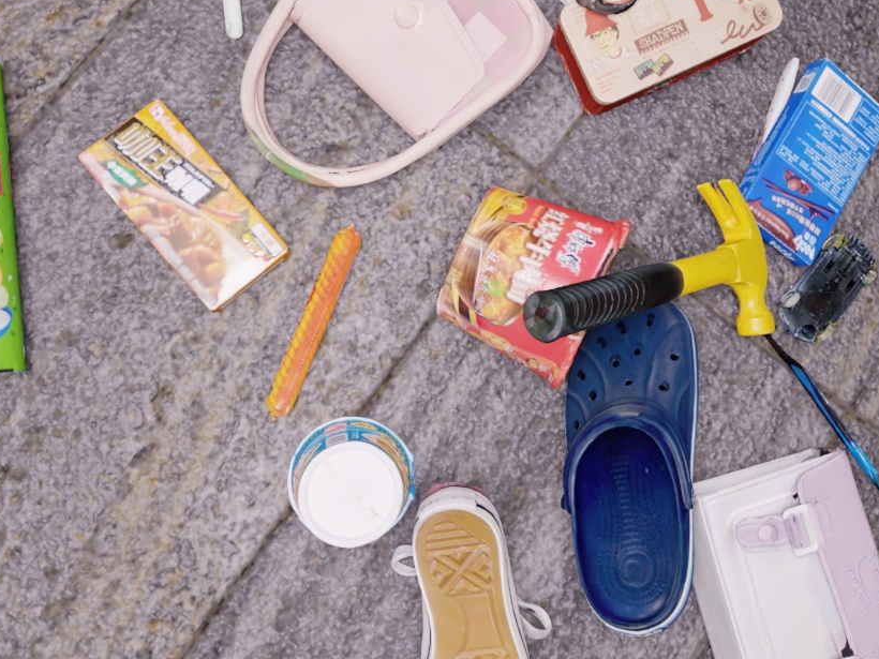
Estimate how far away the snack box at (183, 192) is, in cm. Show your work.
Edges: (116, 127), (251, 283)
True size parallel to the image plane: about 15.7 cm
Size in pixels = sqrt((251 - 116)^2 + (283 - 127)^2) = 206 px
Focal length: about 980 px
Depth = focal length * true size / size in pixels = 980 * 15.7 / 206 = 74.7 cm
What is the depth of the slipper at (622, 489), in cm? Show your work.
Edges: (639, 313), (627, 634)
True size parallel to the image plane: about 23.7 cm
Size in pixels = sqrt((639 - 627)^2 + (634 - 313)^2) = 321 px
Depth = focal length * true size / size in pixels = 980 * 23.7 / 321 = 72.4 cm
